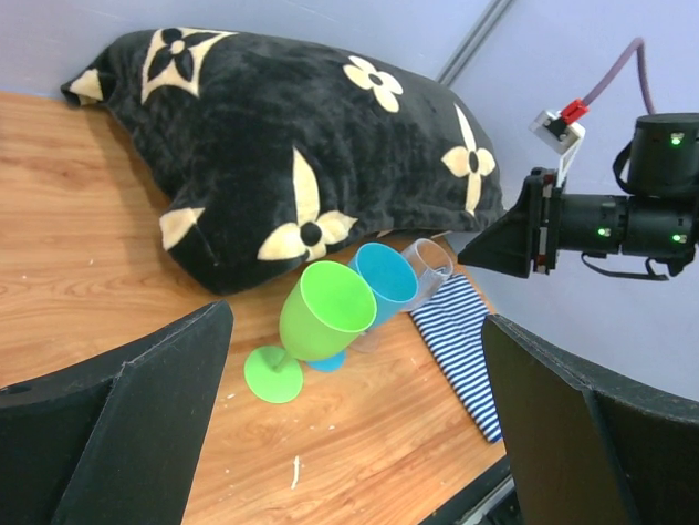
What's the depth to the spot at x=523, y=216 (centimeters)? I'd estimate 41.8 cm.
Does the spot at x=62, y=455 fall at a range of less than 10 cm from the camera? Yes
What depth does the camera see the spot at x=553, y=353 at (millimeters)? I'd estimate 103 mm.
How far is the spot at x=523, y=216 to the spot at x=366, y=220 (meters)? Just about 0.224 m.
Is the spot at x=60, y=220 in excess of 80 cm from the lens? No
